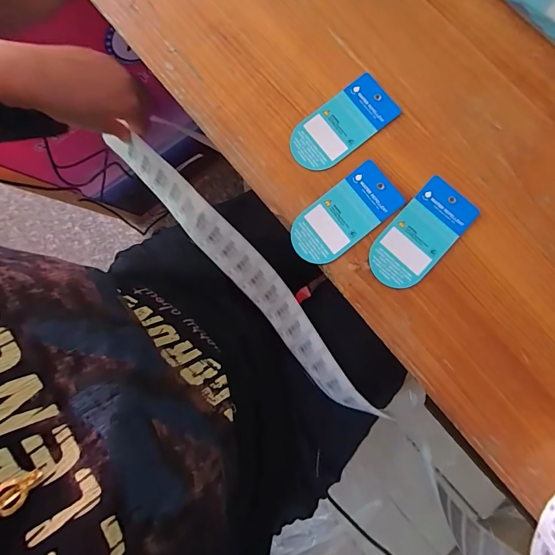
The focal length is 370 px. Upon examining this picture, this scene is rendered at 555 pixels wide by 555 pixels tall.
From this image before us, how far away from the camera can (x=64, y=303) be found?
226mm

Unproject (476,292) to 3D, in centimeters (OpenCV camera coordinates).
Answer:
(15.4, 0.9, 27.4)

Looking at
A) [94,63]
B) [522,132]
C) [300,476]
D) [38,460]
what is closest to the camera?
[38,460]

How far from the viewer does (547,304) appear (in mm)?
265

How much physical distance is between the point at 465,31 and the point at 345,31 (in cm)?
10.4

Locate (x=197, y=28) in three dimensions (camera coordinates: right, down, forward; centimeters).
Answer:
(-7.0, -22.3, 31.3)

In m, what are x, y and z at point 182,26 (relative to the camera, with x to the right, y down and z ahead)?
(-0.083, -0.227, 0.317)

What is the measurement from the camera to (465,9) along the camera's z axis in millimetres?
277

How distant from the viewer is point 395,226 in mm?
286

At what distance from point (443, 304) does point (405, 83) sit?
18.4 centimetres

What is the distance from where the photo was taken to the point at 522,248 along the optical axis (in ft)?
0.880

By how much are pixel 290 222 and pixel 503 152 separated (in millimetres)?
182

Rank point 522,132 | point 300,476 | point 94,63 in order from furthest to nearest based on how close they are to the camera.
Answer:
point 300,476
point 94,63
point 522,132

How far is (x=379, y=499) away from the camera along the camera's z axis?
2.068 ft

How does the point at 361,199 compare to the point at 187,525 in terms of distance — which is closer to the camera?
the point at 187,525

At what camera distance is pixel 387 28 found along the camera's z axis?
287mm

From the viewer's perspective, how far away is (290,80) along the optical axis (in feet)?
0.988

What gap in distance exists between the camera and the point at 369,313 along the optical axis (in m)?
0.294

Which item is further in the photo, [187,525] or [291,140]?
[291,140]

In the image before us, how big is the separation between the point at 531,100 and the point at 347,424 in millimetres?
375

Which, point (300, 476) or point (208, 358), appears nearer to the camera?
point (208, 358)

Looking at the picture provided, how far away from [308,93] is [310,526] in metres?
0.637

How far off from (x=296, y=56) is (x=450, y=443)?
70.0 centimetres
